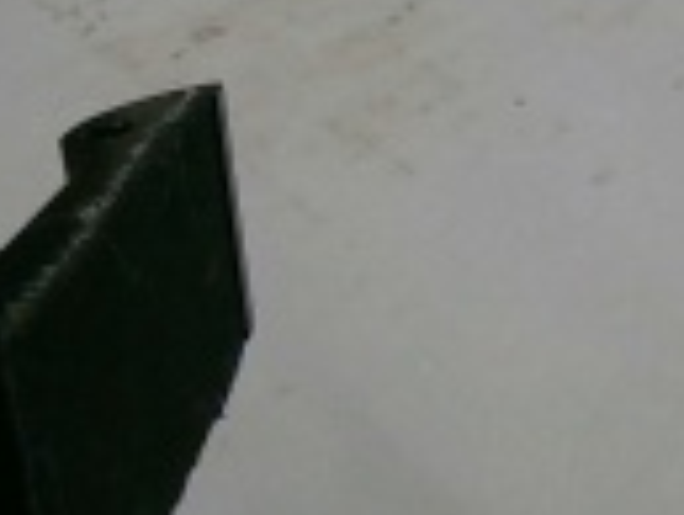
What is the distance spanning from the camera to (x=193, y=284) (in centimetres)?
10.4

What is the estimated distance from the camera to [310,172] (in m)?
0.255

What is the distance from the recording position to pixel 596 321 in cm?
21.5

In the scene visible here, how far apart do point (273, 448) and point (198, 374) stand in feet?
0.343

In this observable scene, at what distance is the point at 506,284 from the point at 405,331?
0.073 feet

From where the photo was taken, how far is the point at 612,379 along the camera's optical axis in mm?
205

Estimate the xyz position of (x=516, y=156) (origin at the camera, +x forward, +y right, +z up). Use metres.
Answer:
(0.250, 0.039, 0.022)

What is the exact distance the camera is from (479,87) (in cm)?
26.8

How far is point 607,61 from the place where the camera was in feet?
0.884

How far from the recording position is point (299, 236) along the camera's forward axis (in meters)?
0.242

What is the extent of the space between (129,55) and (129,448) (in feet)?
0.709

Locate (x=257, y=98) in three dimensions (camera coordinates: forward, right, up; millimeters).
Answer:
(277, -18, 37)

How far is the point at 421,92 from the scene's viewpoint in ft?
0.885

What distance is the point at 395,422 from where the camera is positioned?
20.6cm

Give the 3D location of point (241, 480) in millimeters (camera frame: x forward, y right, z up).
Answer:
(203, -16, -38)

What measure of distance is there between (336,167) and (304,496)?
8.3 cm
